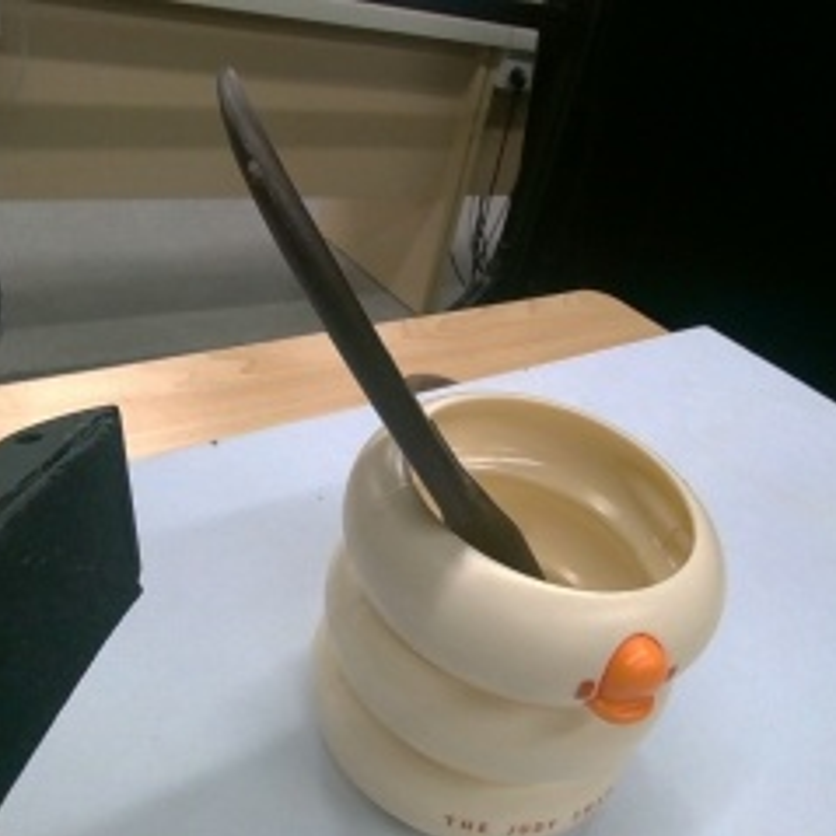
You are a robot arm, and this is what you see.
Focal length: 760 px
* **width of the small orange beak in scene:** 0.02 metres
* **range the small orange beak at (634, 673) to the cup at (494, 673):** 0.03 metres
